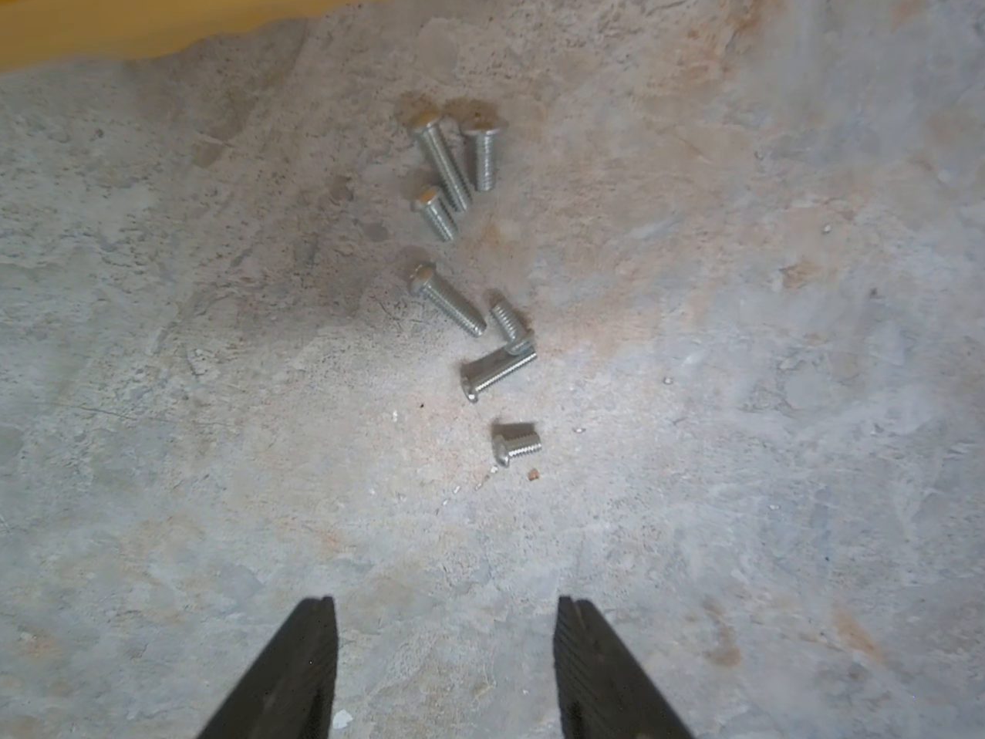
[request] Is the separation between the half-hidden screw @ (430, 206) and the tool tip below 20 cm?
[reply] Yes.
